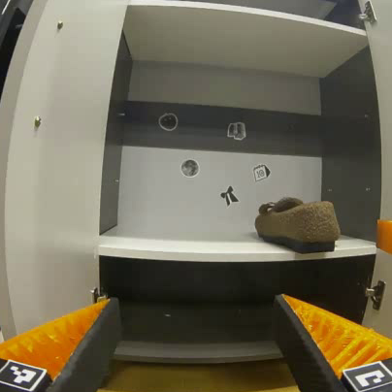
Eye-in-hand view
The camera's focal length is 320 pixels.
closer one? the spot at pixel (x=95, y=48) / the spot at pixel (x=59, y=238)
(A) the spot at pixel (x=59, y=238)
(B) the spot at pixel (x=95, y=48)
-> A
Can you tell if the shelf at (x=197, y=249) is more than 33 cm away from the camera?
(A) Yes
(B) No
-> A
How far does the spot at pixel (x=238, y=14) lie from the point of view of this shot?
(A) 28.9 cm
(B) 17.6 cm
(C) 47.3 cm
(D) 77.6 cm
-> C
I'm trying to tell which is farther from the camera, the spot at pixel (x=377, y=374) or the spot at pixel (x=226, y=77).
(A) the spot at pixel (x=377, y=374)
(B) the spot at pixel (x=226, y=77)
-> B
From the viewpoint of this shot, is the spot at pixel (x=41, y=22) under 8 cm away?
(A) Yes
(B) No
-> B
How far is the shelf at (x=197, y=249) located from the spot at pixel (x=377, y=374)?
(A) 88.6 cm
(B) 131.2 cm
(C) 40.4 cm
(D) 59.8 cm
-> C
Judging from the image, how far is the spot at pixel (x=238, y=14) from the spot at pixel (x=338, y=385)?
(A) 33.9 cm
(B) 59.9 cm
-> B
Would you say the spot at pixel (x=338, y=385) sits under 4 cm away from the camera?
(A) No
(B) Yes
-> A
